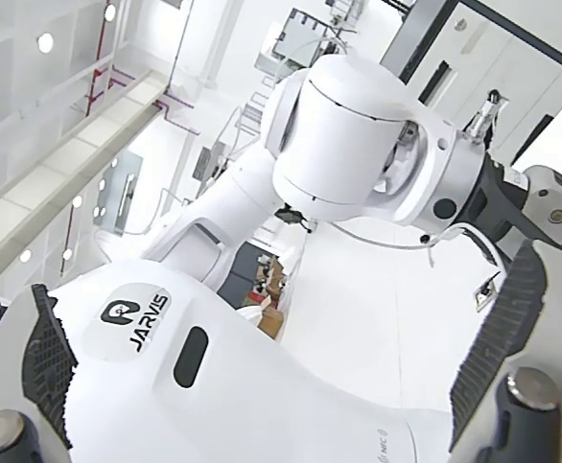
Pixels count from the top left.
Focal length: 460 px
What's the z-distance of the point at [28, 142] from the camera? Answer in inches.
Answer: Its depth is about 206.7 in.
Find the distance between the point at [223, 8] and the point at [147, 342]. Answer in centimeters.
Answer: Approximately 588.0 cm.
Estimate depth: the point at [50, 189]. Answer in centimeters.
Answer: I'd say 505.6 cm.
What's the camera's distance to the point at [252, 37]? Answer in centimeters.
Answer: 566.7 cm from the camera.
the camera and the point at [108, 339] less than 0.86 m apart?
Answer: Yes.
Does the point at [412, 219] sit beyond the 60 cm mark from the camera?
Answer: No.
